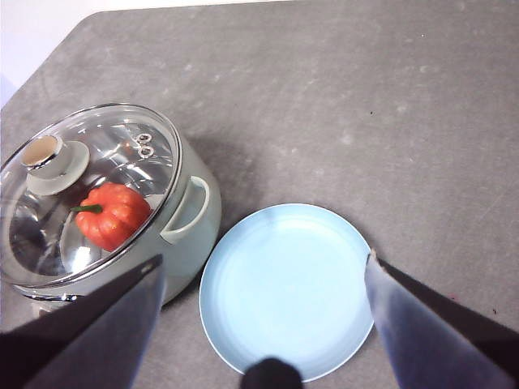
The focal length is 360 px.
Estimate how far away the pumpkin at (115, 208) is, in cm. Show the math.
Actual size ≈ 7.3 cm
Edges: (87, 237), (134, 190)
Size in the image = √((134 - 87)² + (237 - 190)²) = 66 px
Distance = focal length × actual size / size in the image = 360 × 7.3 / 66 = 39.8 cm
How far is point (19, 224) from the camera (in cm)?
42.6
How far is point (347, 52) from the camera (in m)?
0.61
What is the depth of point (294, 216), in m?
0.45
